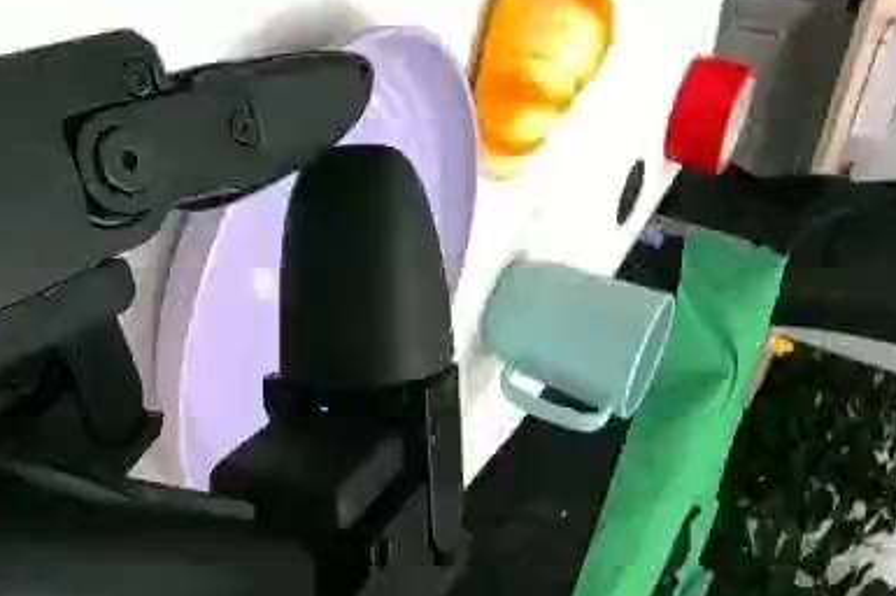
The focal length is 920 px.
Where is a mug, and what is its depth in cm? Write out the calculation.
Location: (578, 331)
Edges: (484, 324), (654, 371)
Apparent size = sqrt((654 - 484)^2 + (371 - 324)^2) = 176 px
True size: about 10.7 cm
Distance = focal length * true size / apparent size = 920 * 10.7 / 176 = 55.9 cm
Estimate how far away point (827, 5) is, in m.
1.91
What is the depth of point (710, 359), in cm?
104.4
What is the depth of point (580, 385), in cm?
52.0
